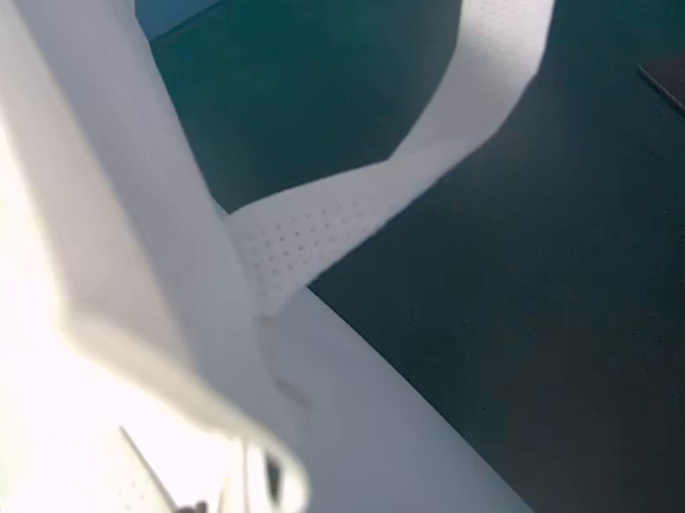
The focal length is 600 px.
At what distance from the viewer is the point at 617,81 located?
1.361 feet

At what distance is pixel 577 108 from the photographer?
0.409 m

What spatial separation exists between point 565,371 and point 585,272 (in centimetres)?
5.4

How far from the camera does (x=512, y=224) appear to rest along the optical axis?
36.7 centimetres

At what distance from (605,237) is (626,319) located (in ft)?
0.153

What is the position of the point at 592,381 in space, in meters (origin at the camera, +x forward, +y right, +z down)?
(0.306, 0.105, 0.050)

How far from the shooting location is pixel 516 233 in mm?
363

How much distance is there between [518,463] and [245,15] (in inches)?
19.09

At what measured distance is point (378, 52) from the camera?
504 millimetres

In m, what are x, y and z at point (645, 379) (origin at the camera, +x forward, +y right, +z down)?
(0.302, 0.123, 0.048)

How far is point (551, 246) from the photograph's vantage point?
0.354 meters

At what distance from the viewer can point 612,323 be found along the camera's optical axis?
320mm

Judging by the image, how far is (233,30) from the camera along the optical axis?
1.972ft

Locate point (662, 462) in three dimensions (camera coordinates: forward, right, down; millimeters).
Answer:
(281, 120, 75)

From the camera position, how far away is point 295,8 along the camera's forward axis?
591 mm
